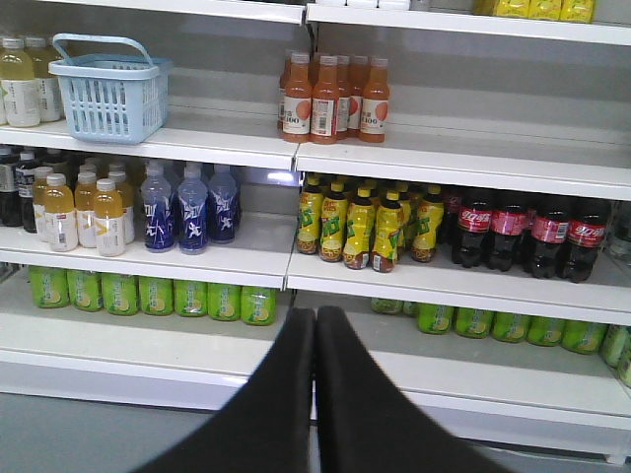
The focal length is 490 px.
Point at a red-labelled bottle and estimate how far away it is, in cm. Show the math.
Position in the image: (590, 216)
Edge pixels: (567, 234), (600, 244)
Apparent size = sqrt((600 - 567)**2 + (244 - 234)**2) = 34 px
Real size ~ 8.1 cm
Distance from the camera = focal length * real size / apparent size = 490 * 8.1 / 34 = 116.7 cm
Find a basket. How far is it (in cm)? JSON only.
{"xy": [112, 93], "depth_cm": 98.0}
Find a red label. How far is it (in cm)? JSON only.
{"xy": [588, 236], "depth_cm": 117.5}
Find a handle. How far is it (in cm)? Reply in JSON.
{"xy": [62, 36], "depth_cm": 94.5}
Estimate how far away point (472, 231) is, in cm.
122.5
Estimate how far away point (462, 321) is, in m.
1.39
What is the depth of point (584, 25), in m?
0.90
